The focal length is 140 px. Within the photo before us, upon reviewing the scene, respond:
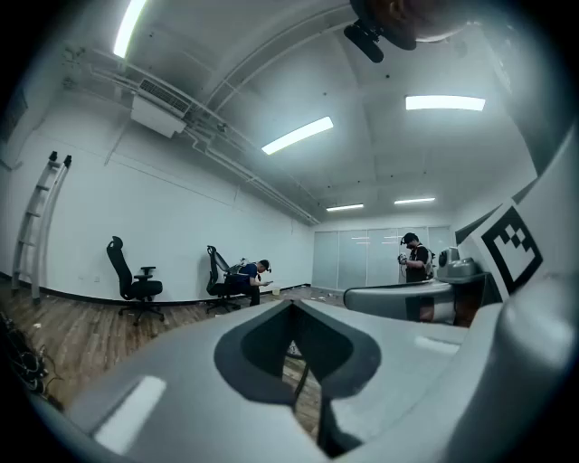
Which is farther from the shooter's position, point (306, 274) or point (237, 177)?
point (306, 274)

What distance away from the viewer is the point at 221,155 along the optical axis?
2.132 meters

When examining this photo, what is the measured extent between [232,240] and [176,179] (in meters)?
1.686

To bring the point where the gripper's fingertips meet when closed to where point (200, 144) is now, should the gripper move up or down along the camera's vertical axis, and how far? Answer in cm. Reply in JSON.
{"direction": "up", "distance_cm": 164.5}

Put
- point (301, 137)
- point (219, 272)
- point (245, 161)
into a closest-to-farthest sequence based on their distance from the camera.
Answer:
point (301, 137) → point (219, 272) → point (245, 161)

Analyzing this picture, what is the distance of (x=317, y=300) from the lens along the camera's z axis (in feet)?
11.362

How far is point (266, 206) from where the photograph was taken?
392.7cm

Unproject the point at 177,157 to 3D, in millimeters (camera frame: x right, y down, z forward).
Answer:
(-2130, -1421, 1912)

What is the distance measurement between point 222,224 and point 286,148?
2387mm

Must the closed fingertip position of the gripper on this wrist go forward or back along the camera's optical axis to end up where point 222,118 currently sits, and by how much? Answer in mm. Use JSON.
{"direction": "forward", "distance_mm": 1439}

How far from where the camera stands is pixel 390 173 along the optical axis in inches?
136.81

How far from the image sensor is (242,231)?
3.195 metres

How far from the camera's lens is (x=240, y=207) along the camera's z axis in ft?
10.402

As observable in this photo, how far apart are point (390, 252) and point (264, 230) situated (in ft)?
14.322

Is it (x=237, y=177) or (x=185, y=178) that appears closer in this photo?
(x=185, y=178)

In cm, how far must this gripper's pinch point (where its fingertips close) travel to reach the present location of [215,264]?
260.4

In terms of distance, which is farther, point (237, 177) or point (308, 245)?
point (308, 245)

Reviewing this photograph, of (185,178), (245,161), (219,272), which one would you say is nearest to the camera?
(185,178)

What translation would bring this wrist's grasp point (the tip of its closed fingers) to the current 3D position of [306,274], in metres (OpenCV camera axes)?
(0.607, 1.681, 5.481)

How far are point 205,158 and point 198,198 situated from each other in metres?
0.903

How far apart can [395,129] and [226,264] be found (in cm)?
452.9

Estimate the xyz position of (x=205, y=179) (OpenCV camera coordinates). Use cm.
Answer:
(-177.4, -112.0, 243.7)

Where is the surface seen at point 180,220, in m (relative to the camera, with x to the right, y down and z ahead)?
(-1.984, -0.239, 2.034)

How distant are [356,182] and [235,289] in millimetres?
4680

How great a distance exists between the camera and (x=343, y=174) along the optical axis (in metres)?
3.896

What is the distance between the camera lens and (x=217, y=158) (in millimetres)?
2193

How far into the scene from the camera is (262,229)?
12.337ft
